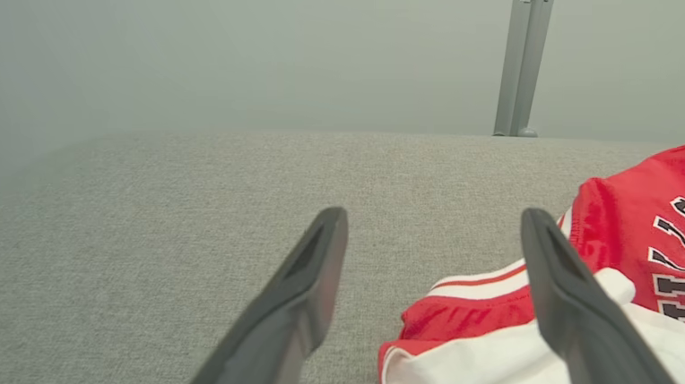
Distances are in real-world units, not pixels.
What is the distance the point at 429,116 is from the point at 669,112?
0.463 m

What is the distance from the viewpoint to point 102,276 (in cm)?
29.7

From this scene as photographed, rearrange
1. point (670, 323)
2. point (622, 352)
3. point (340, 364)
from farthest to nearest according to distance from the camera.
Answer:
point (340, 364), point (670, 323), point (622, 352)

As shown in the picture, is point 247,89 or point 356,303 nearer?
point 356,303

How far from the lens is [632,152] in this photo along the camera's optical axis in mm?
418

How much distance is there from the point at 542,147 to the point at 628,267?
9.43 inches

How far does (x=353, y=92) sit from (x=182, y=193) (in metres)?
0.464

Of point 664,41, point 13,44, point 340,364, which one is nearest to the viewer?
point 340,364

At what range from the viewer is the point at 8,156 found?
91.1 centimetres

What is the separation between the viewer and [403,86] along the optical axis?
76.1 centimetres

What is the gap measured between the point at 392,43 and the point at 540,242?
2.247ft

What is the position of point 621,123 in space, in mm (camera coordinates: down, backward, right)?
(-134, -755, 530)

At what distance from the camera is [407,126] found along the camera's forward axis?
0.798 m

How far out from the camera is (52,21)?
0.770 metres

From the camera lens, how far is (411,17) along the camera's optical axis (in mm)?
701

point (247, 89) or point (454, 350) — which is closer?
point (454, 350)

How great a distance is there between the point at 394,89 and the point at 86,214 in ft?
1.744

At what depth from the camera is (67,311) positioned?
0.272m

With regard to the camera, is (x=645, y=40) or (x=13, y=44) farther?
(x=13, y=44)

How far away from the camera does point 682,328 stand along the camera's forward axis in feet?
0.560

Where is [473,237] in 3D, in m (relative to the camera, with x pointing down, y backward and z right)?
(0.032, -0.298, 0.093)

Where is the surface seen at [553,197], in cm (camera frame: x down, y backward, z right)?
(0.4, -33.7, 17.4)

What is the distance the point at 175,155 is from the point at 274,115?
1.282ft
